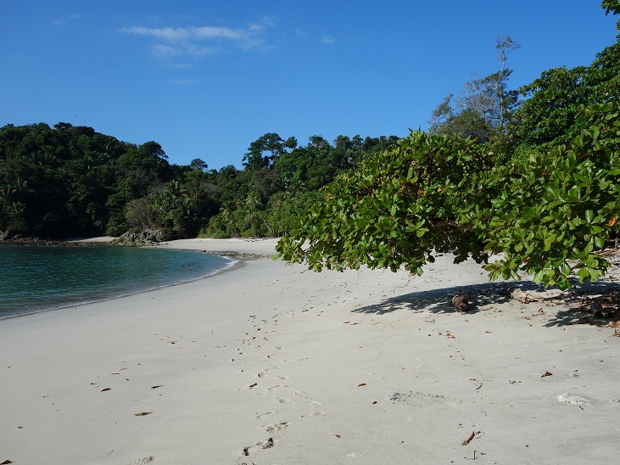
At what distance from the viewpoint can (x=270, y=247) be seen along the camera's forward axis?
48.3 meters

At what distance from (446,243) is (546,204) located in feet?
9.60

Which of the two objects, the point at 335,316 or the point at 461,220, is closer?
the point at 461,220

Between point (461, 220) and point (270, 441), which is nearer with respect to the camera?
point (270, 441)

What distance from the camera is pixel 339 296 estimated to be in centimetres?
1176

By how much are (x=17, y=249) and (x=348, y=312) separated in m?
60.3

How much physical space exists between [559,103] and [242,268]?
60.7ft

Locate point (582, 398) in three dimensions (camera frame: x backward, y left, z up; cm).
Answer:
(-360, -225, -137)

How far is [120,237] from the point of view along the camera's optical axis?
73.7 m

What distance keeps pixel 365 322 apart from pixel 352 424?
4060mm

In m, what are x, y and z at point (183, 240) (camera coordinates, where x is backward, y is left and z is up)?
(-68.34, 19.83, -1.27)

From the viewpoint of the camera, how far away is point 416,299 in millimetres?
9192

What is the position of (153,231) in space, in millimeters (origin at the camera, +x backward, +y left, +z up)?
(-70577, 25435, 205)

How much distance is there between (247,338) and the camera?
7486 mm

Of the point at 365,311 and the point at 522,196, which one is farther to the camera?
the point at 365,311

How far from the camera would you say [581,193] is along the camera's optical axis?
4.78 meters

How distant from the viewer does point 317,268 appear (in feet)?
25.6

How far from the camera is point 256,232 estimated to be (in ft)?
210

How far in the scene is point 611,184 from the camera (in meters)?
4.59

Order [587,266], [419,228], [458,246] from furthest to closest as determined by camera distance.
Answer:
[458,246]
[419,228]
[587,266]

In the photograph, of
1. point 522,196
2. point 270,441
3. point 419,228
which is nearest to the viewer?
point 270,441

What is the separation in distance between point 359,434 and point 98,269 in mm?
28938

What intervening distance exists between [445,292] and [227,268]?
1936 cm
